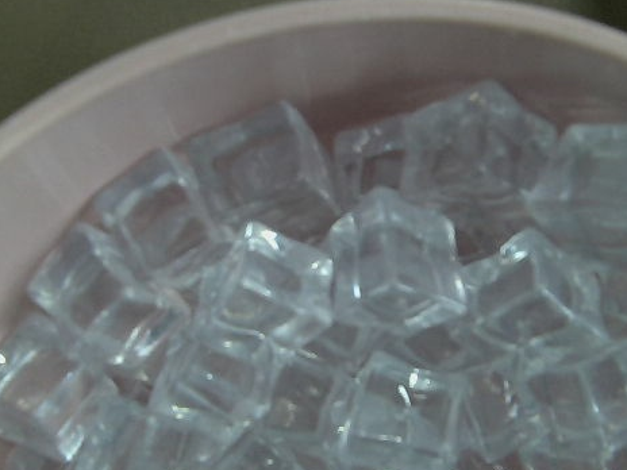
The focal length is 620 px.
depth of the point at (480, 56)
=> 14.6 cm
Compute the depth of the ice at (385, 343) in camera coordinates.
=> 14.5 cm
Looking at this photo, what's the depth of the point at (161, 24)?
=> 18.1 cm
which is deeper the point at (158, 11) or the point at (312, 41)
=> The point at (158, 11)
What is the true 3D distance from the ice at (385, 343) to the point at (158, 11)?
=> 11.3 cm
